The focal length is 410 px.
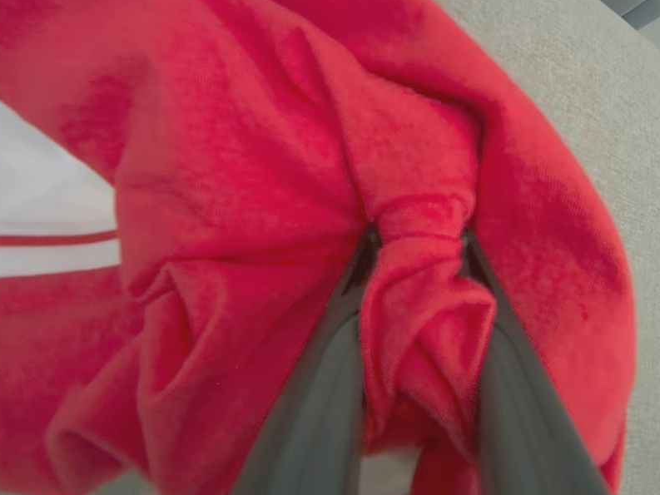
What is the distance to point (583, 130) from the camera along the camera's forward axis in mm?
204

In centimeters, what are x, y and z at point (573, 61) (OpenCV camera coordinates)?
(14.0, -10.8, 20.8)

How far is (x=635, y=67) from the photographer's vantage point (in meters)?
0.230

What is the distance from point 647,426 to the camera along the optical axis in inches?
8.00

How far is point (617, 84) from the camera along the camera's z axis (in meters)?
0.221

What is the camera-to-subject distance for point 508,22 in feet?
0.640

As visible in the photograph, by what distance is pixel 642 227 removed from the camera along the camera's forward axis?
0.690 ft

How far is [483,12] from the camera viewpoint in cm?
19.0

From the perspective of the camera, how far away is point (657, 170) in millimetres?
223

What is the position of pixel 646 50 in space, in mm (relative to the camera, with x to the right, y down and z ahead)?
(220, -138, 239)

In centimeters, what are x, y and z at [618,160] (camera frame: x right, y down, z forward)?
(16.9, -5.1, 21.1)

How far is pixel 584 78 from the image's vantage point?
21.0cm
